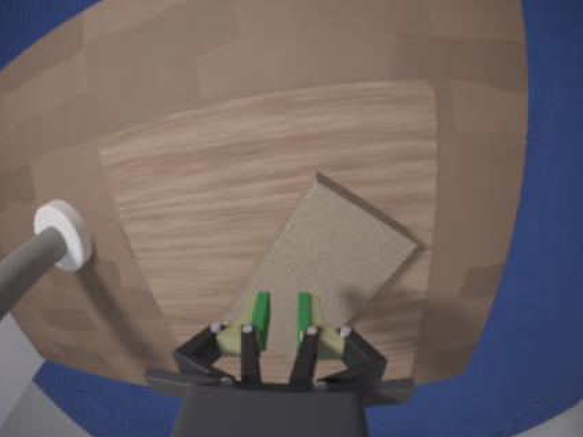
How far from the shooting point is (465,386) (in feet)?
5.878

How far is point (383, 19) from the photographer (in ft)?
0.599

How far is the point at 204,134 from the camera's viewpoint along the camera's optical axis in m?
0.230

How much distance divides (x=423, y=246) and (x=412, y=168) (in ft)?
0.266

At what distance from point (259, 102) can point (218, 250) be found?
0.478 feet

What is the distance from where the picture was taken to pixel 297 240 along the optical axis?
0.229 metres

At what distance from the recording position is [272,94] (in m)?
0.213

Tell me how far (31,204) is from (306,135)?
1.205 ft

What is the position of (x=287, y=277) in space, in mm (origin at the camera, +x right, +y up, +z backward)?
(-4, -51, -245)

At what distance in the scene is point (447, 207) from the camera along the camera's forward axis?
0.808 feet

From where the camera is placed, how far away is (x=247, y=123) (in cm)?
22.4

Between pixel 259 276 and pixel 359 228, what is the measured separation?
95 mm

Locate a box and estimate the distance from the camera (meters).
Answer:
(324, 259), 0.236 meters

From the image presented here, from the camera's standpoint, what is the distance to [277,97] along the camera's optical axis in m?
0.214

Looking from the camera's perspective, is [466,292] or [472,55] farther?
[466,292]

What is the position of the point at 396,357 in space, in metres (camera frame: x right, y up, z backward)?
(0.140, -0.186, -0.336)

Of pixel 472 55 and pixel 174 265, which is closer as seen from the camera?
pixel 472 55

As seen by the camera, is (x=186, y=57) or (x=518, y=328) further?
(x=518, y=328)
